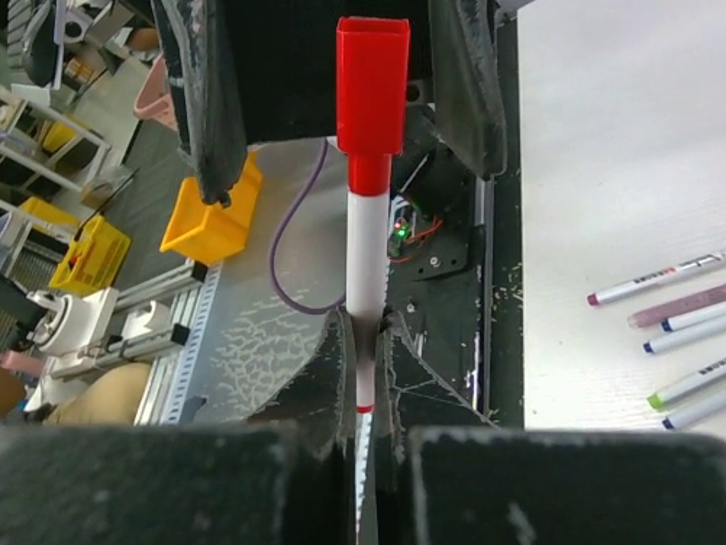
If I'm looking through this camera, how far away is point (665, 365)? 39.3 cm
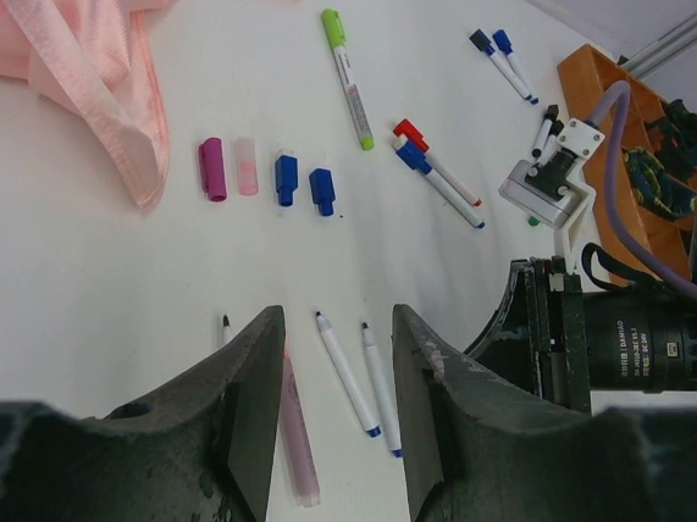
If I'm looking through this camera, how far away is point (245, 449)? 8.8 cm
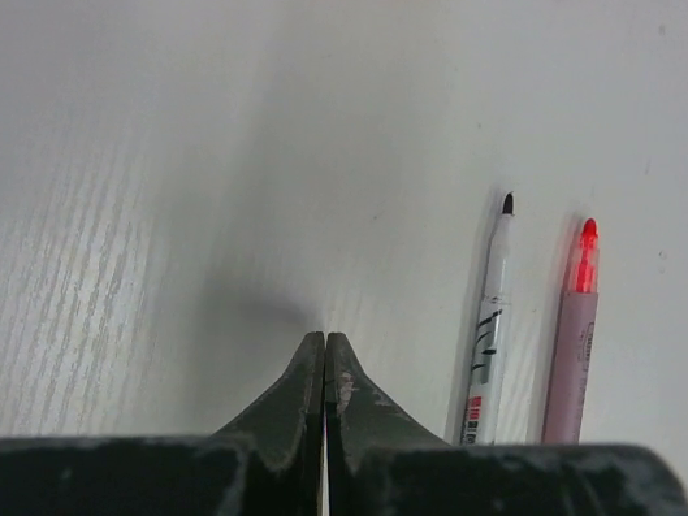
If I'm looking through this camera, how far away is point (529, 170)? 17.8 cm
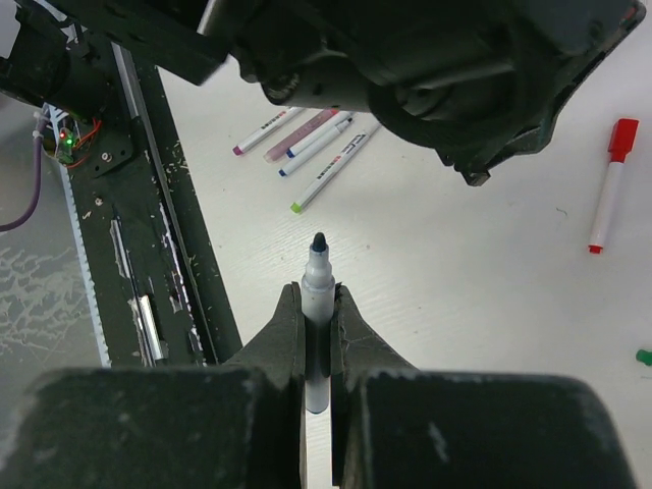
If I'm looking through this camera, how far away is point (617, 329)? 29.3 cm
